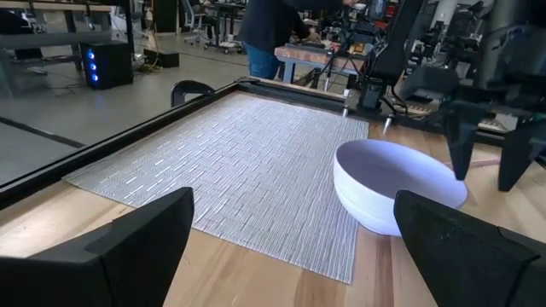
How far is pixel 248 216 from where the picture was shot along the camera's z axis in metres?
0.333

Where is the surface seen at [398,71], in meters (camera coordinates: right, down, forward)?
(0.281, -0.192, 0.623)

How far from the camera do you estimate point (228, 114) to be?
0.615 meters

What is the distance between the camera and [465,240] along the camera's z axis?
0.240 ft

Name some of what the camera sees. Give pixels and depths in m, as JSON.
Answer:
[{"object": "person", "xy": [269, 34], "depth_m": 1.589}]

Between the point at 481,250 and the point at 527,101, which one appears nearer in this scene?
the point at 481,250

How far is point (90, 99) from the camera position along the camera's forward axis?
284.2 centimetres

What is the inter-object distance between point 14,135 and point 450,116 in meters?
2.831

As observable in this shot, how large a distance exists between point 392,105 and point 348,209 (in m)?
0.514

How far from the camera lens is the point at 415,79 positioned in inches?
10.97

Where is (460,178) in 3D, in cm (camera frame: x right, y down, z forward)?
(19.0, 2.3, 28.1)

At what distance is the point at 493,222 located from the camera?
0.380 meters

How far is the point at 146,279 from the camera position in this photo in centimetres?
7.4

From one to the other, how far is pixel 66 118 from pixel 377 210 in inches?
114.62

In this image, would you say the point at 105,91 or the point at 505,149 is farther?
the point at 105,91

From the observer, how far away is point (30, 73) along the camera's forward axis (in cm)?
326.9

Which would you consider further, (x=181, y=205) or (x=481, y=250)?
(x=181, y=205)

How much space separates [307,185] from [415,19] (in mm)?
430
